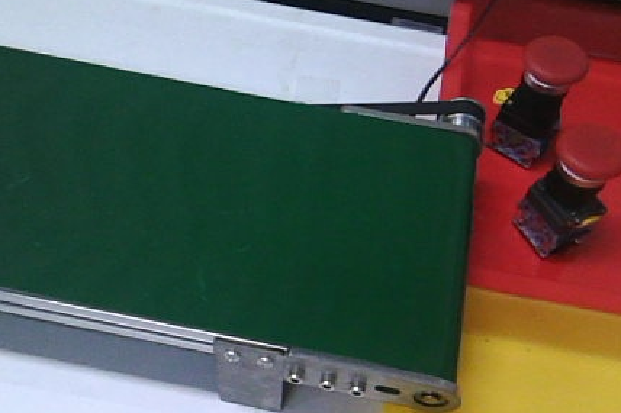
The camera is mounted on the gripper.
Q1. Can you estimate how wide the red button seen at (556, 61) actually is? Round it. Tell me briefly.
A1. Approximately 0.04 metres.

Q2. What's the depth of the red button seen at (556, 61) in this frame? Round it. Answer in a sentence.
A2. Its depth is about 0.41 metres.

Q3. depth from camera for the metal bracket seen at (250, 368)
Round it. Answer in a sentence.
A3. The metal bracket seen at (250, 368) sits about 0.34 metres away.

